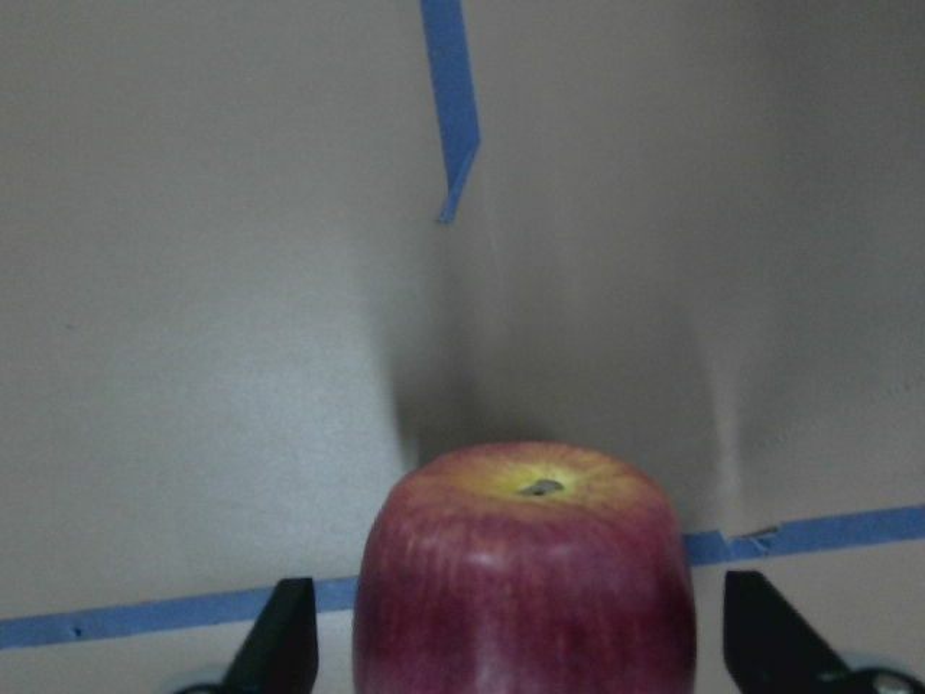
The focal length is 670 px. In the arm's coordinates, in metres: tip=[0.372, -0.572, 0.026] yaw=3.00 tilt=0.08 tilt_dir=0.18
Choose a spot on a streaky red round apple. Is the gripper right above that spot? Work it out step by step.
Streaky red round apple: at (525, 570)
Where the gripper would land: (517, 545)
Gap right in the image ≈ 0.002 m
Gap up in the image ≈ 0.022 m (measured parallel to the ground, though from here the point appears below the landing spot)
Image right, in the arm's axes = (cos(yaw), sin(yaw)) = (cos(3.00), sin(3.00)) = (-0.990, 0.141)
Image up, in the arm's axes = (-sin(yaw), cos(yaw)) = (-0.141, -0.990)
Move = gap right * image right + gap up * image up = 0.002 * (-0.990, 0.141) + 0.022 * (-0.141, -0.990) = (-0.005, -0.021) m
New position = tip + move = (0.372, -0.572) + (-0.005, -0.021) = (0.367, -0.593) m
Length of the move = sqrt((-0.005)^2 + (-0.021)^2) = 0.022 m
Lined up (within 0.02 m)? 0.022 >= 0.02, so no
